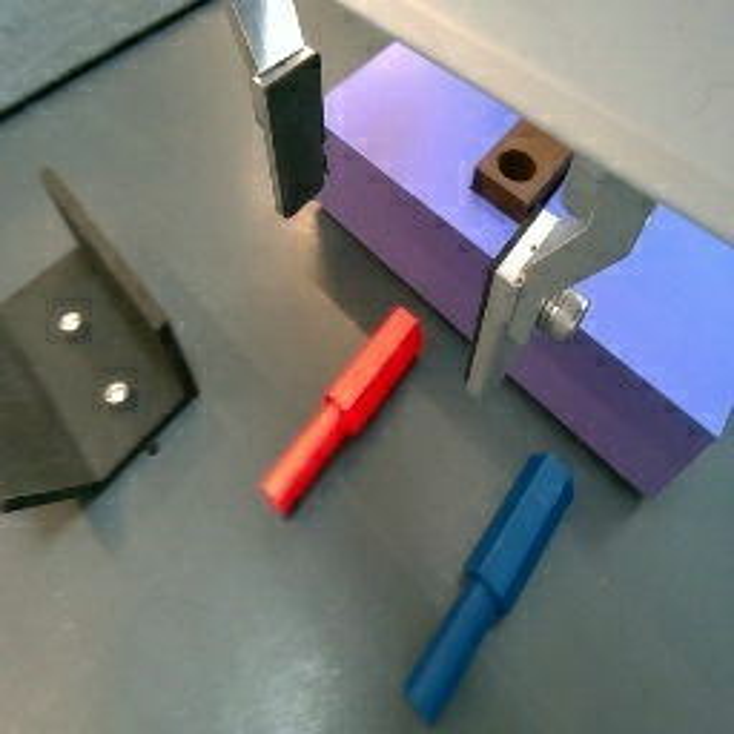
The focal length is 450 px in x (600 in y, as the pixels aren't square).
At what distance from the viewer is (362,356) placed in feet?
0.741

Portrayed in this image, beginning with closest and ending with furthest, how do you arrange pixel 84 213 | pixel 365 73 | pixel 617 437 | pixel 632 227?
pixel 632 227
pixel 617 437
pixel 84 213
pixel 365 73

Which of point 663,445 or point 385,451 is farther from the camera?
point 385,451

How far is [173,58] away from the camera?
1.243 feet

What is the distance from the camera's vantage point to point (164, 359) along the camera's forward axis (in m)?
0.228

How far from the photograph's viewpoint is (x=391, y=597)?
0.643ft

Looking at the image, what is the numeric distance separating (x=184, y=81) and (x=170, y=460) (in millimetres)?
258

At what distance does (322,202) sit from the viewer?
0.293 m

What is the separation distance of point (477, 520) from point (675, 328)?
0.347 ft

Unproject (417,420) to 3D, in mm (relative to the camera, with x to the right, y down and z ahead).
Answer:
(30, 21, 233)

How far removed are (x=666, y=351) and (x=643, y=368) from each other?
0.045 ft

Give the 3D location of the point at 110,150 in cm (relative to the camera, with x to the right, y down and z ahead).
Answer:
(-18.4, -12.0, 32.9)

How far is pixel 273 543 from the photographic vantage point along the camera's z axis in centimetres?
20.7

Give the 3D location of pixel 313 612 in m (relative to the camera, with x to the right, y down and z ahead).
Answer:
(-0.020, 0.080, 0.194)

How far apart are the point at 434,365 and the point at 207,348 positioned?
0.128m

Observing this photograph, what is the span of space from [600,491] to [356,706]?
0.446 ft

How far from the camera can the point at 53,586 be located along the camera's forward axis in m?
0.199

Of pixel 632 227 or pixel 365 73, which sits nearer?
pixel 632 227

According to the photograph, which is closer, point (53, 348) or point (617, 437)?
point (617, 437)

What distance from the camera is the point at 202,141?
13.05 inches

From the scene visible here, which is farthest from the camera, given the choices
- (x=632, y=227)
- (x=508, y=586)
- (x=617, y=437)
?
(x=617, y=437)

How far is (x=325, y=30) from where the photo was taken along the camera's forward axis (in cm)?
39.7

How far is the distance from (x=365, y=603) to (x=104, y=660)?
11.1 cm
